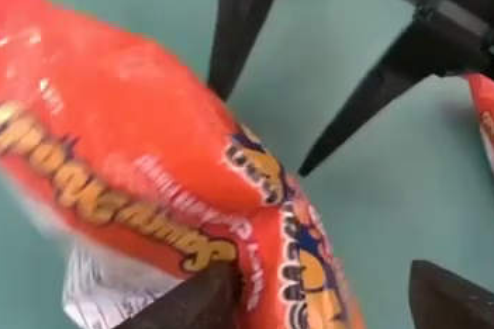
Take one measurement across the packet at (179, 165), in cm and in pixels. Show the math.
Physical size ~ 4.5 cm
Edge pixels: (88, 241), (235, 119)
Size in pixels = sqrt((235 - 88)**2 + (241 - 119)**2) = 191 px
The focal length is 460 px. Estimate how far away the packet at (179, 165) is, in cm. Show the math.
Distance = focal length * physical size / size in pixels = 460 * 4.5 / 191 = 10.8 cm
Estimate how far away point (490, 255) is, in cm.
23.6
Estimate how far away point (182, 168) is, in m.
0.103
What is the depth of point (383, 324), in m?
0.189
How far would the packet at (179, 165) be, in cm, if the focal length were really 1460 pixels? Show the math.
Distance = focal length * physical size / size in pixels = 1460 * 4.5 / 191 = 34.4 cm
